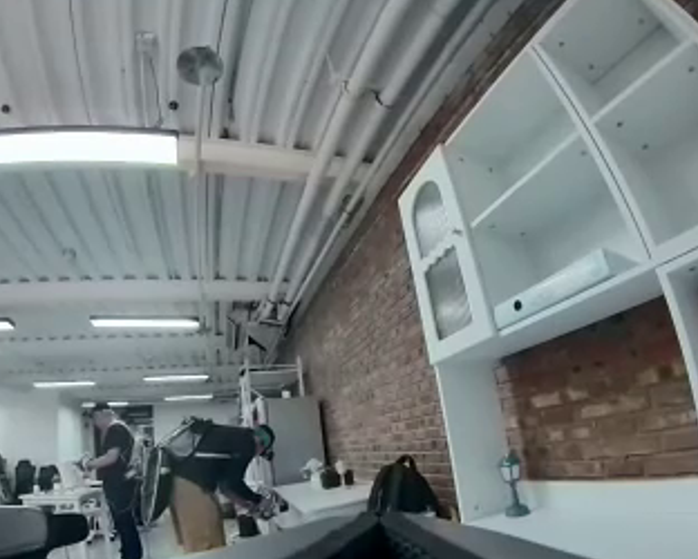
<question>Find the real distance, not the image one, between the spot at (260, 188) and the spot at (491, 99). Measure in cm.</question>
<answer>213.2 centimetres.</answer>
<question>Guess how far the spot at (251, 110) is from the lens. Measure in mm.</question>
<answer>2062 millimetres.</answer>
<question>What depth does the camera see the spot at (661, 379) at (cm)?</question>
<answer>63.6 centimetres.</answer>
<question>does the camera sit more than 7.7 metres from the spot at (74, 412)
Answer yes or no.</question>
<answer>No.</answer>
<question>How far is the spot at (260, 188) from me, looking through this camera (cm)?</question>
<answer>272.9 centimetres.</answer>
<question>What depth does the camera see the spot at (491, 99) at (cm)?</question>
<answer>90.9 centimetres.</answer>
